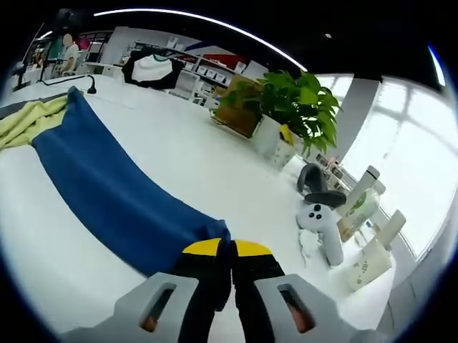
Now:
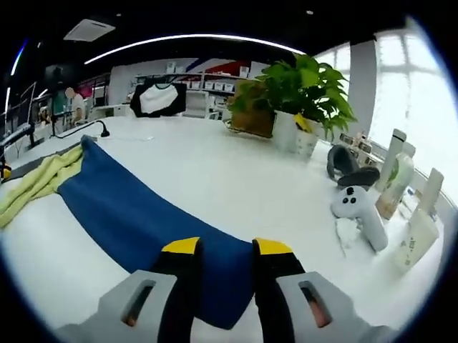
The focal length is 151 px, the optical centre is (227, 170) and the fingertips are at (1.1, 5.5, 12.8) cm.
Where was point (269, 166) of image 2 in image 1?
[247, 166]
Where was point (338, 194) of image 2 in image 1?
[305, 207]
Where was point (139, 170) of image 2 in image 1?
[122, 137]
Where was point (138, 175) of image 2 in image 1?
[122, 144]
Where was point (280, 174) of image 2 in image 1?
[256, 177]
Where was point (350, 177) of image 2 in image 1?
[317, 195]
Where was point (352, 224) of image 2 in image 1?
[314, 236]
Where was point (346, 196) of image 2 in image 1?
[313, 212]
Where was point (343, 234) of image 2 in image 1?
[305, 243]
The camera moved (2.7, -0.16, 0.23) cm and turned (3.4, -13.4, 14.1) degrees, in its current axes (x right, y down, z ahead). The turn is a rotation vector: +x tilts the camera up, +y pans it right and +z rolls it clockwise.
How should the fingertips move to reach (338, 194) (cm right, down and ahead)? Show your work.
Same point in image 1: (305, 207)
Lens distortion: too large to triangulate
Estimated depth ≈ 20.8 cm
Right of the camera ≈ 19.4 cm
Down from the camera ≈ 4.0 cm
From the fingertips = (right, down, depth) - fingertips = (19.4, 4.0, 20.8) - (1.1, 5.5, 12.8) = (18.3, -1.5, 8.0) cm
Between the fingers? no
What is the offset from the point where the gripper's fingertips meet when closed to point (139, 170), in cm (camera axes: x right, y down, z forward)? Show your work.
Same point in image 1: (122, 137)
Lens distortion: too large to triangulate
Estimated depth ≈ 24.1 cm
Right of the camera ≈ -15.8 cm
Down from the camera ≈ -0.1 cm
From the fingertips = (right, down, depth) - fingertips = (-15.8, -0.1, 24.1) - (1.1, 5.5, 12.8) = (-16.9, -5.6, 11.3) cm
Between the fingers? no
